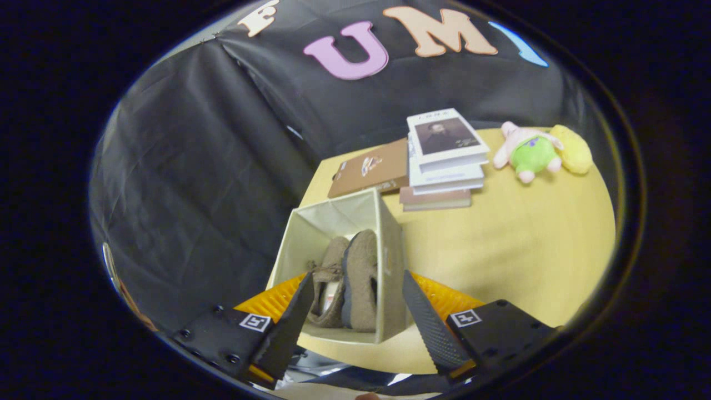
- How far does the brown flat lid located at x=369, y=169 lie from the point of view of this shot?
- 21 inches
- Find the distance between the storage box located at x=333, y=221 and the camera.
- 16 inches
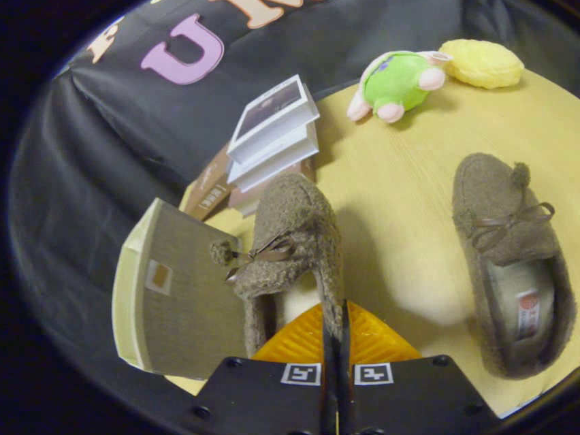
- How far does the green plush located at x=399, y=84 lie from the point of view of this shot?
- 10 inches
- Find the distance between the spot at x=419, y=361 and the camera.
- 2 inches
